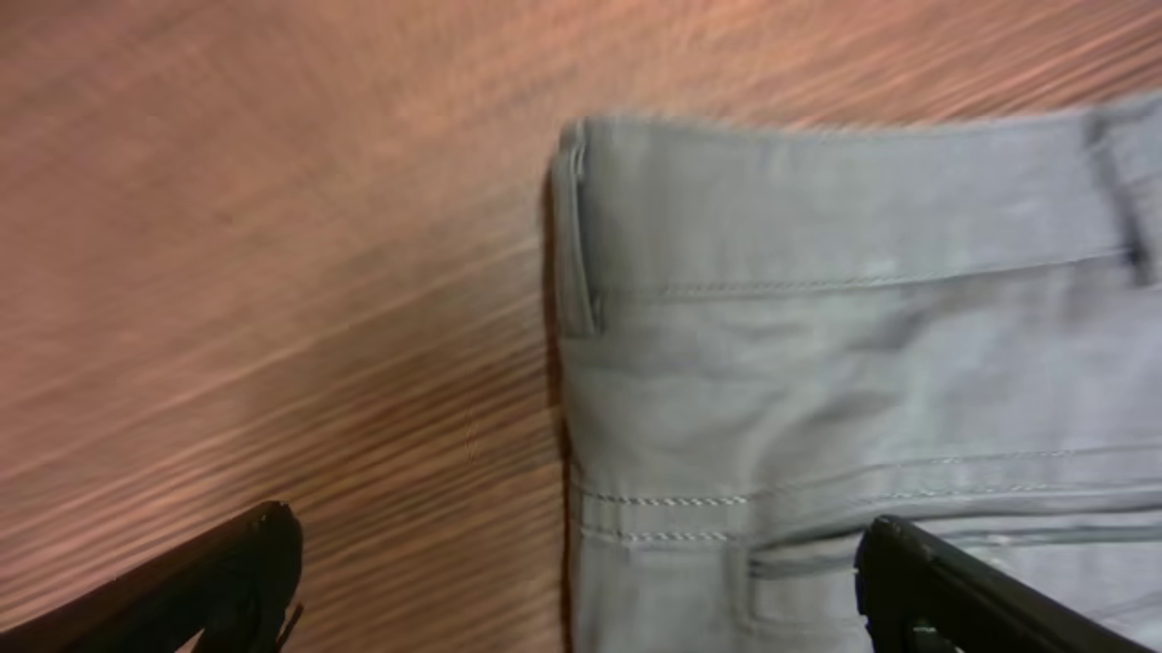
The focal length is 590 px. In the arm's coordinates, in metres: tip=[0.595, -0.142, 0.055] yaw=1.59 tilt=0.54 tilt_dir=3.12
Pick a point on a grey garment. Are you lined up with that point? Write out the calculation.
Grey garment: at (861, 300)
Where the gripper would land: (573, 474)
Offset right in the picture ≈ 0.077 m
Offset up in the picture ≈ 0.047 m
Picture right, in the arm's axes = (cos(yaw), sin(yaw)) = (cos(1.59), sin(1.59)) = (-0.019, 1.000)
Picture up, in the arm's axes = (-sin(yaw), cos(yaw)) = (-1.000, -0.019)
Move = offset right · picture right + offset up · picture up = 0.077 · (-0.019, 1.000) + 0.047 · (-1.000, -0.019) = (-0.048, 0.076) m
Target = tip + move = (0.595, -0.142) + (-0.048, 0.076) = (0.547, -0.066) m
Distance to move = √((-0.048)² + 0.076²) = 0.090 m
Lined up (within 0.02 m)? 0.090 ≥ 0.02, so no
